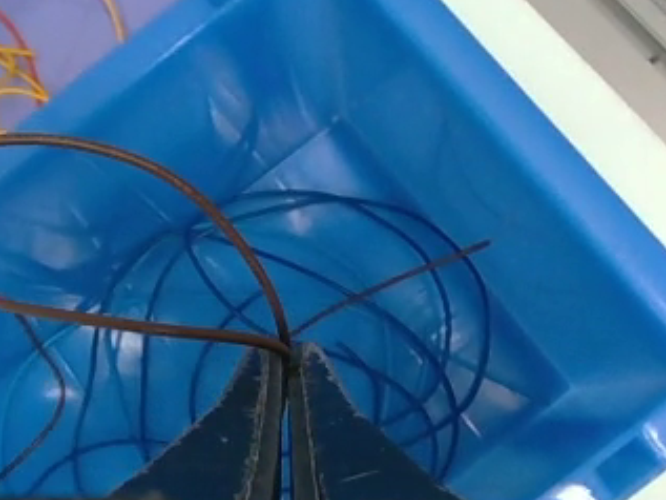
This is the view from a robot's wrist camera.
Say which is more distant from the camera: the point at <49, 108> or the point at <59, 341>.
The point at <59, 341>
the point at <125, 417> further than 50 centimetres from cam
No
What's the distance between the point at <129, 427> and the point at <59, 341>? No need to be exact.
Around 4 centimetres
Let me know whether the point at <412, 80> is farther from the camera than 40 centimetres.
No
